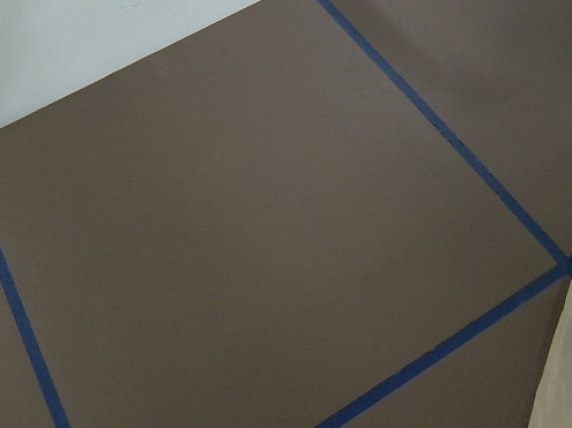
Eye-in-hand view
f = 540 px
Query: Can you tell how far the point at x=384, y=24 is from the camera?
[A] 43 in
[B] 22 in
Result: B
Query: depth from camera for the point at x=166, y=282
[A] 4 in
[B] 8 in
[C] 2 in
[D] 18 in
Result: D
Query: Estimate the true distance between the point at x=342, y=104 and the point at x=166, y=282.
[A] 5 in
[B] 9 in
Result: B
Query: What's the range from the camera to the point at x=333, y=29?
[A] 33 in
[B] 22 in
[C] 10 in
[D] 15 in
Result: B
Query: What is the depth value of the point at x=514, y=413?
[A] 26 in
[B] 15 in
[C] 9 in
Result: B
